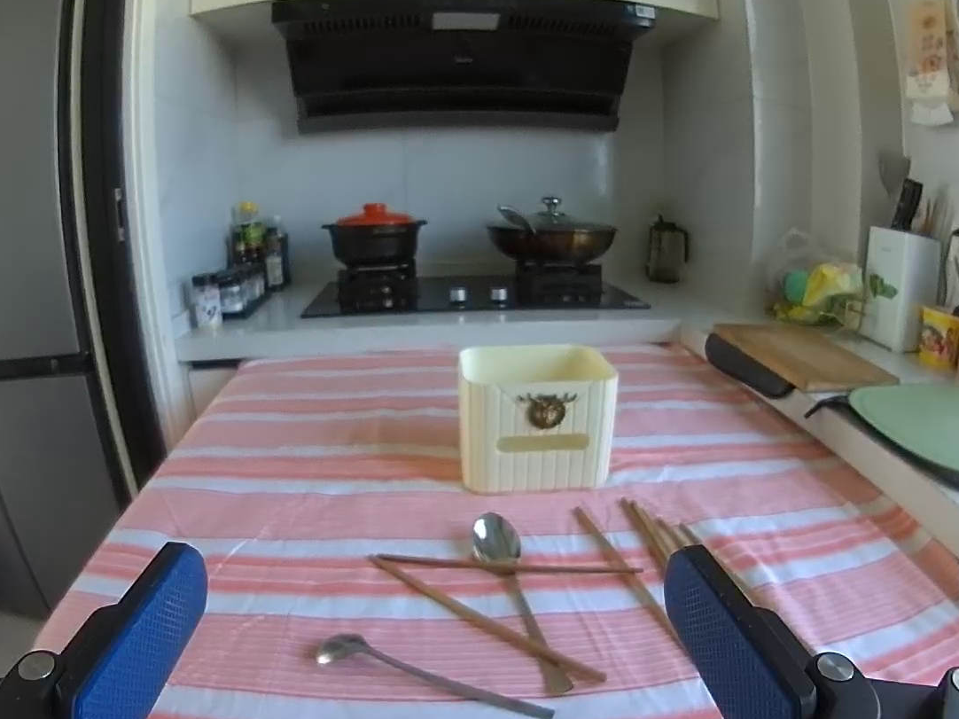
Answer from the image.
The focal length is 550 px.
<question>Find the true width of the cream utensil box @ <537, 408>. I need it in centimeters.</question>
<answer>15.8</answer>
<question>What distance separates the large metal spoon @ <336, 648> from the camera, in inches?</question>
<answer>14.4</answer>
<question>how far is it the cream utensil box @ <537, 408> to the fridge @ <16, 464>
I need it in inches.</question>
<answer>47.8</answer>
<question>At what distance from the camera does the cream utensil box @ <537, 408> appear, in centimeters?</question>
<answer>53.2</answer>
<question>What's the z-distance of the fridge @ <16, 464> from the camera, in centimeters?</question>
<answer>102.8</answer>
